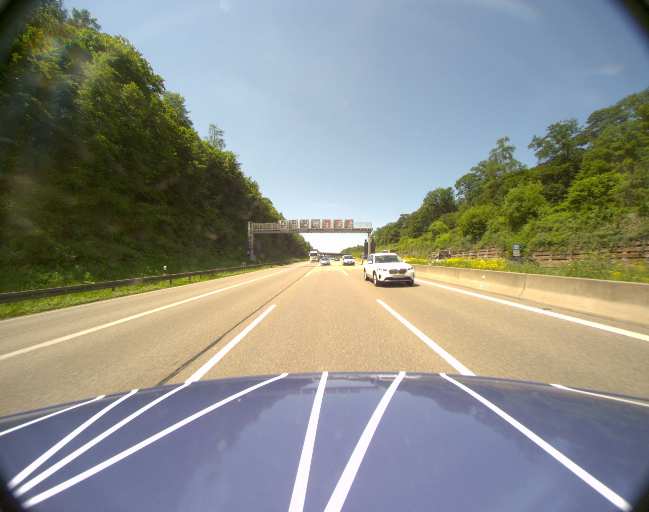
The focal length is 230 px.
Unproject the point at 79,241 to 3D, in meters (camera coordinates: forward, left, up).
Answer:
(16.96, 18.35, 1.25)

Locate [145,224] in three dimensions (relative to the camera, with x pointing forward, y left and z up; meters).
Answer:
(22.47, 17.76, 3.31)

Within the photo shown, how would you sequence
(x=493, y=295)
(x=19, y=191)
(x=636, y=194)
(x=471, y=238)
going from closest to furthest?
(x=493, y=295), (x=19, y=191), (x=636, y=194), (x=471, y=238)

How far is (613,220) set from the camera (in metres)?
24.0

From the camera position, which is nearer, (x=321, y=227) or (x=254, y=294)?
(x=254, y=294)

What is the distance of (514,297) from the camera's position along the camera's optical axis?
289 inches

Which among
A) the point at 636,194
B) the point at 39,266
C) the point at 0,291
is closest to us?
the point at 0,291

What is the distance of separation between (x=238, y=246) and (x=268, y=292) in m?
37.2

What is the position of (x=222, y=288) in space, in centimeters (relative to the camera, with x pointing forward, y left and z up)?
(1355, 614, -178)

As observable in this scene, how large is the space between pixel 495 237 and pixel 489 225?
4415mm

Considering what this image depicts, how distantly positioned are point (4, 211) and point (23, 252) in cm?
288

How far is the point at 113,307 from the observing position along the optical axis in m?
8.66

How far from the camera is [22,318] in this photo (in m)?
7.15

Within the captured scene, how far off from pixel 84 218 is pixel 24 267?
280 inches

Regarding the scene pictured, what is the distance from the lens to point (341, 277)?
17525mm

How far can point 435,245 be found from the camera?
6214 centimetres

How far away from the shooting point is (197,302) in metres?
9.10

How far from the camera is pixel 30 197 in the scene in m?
15.7

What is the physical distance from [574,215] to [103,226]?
51537 mm

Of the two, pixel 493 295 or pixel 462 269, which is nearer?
pixel 493 295

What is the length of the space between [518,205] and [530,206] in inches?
58.6

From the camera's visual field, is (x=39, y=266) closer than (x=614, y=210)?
Yes

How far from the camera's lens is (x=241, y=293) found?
11.1 meters
